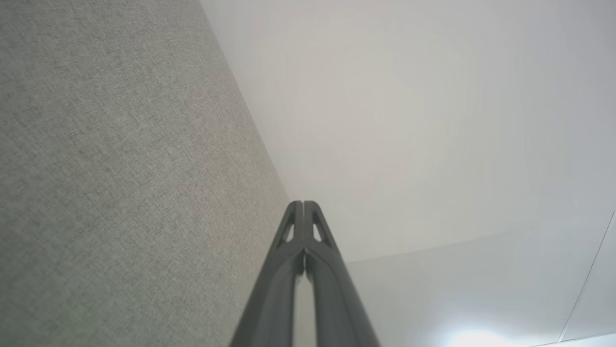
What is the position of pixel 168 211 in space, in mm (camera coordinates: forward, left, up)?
(196, 109, -30)

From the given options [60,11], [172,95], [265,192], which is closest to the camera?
[60,11]

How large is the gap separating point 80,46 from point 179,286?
7.12 inches

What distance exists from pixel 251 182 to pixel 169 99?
0.485 ft

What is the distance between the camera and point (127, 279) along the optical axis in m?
0.16

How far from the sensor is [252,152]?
0.38 m

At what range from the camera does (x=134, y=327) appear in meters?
0.15

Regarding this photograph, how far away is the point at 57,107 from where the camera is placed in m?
0.14

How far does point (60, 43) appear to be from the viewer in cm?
14.5

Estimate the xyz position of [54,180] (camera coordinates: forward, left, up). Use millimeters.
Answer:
(130, 137, -4)

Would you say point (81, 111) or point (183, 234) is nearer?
point (81, 111)

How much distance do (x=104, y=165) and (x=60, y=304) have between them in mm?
80

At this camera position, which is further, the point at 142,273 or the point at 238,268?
the point at 238,268

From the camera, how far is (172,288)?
18.5 centimetres

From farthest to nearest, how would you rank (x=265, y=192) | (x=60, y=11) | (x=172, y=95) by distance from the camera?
1. (x=265, y=192)
2. (x=172, y=95)
3. (x=60, y=11)

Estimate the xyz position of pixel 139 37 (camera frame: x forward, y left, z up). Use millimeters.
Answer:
(210, 147, 118)

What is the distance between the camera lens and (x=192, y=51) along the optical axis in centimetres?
28.9

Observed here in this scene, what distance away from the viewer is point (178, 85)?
24.4cm

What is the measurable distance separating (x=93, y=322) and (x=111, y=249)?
0.131 ft

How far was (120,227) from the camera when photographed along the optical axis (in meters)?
0.16

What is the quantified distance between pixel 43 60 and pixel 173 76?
0.11m

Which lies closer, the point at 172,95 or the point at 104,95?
the point at 104,95

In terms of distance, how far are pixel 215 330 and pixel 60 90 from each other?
209 millimetres
